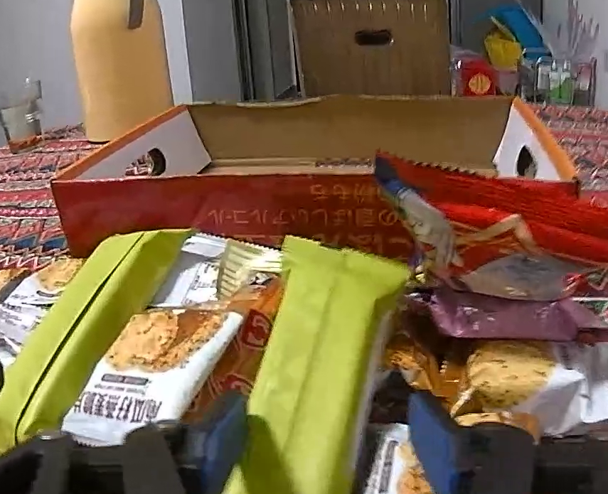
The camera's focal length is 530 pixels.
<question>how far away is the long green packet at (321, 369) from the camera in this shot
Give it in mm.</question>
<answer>171 millimetres.</answer>
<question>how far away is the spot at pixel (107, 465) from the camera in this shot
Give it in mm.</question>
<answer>84 millimetres.</answer>
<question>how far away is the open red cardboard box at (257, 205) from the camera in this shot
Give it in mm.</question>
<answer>294 millimetres.</answer>
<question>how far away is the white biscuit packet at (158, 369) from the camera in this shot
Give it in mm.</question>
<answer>183 millimetres.</answer>
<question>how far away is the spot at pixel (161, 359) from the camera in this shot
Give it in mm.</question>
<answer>189 millimetres.</answer>
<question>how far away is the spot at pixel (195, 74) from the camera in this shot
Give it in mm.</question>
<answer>2883 millimetres.</answer>
